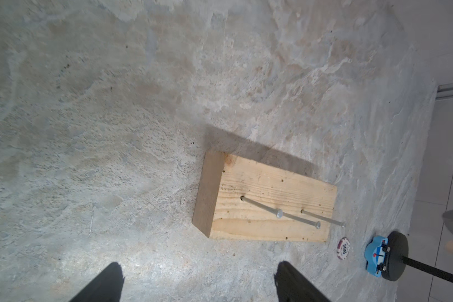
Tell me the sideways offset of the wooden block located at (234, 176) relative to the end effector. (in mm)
33 millimeters to the right.

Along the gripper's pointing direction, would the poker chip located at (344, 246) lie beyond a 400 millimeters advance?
No.

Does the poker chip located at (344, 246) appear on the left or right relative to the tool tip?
Right.

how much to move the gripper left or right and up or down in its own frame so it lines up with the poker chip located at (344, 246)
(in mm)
272 millimeters to the right; 202 millimeters down.

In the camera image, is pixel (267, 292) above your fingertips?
No.

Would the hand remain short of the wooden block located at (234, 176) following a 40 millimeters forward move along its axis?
Yes.

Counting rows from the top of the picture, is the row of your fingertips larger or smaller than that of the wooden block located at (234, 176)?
Larger.

